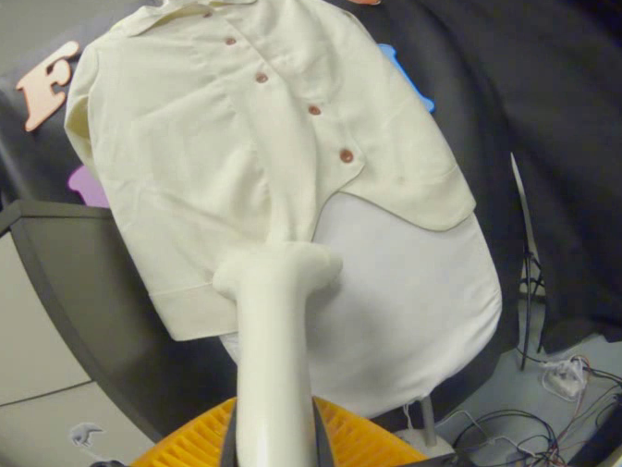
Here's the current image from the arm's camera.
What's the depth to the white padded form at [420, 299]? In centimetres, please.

32 centimetres

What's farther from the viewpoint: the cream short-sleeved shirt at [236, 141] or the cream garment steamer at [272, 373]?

The cream short-sleeved shirt

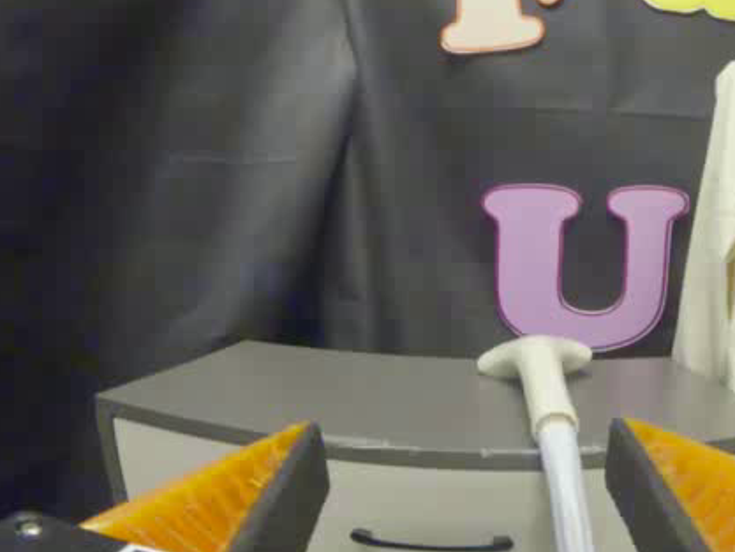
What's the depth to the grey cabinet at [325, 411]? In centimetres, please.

45 centimetres

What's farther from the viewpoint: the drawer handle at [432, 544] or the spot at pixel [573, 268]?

The spot at pixel [573, 268]

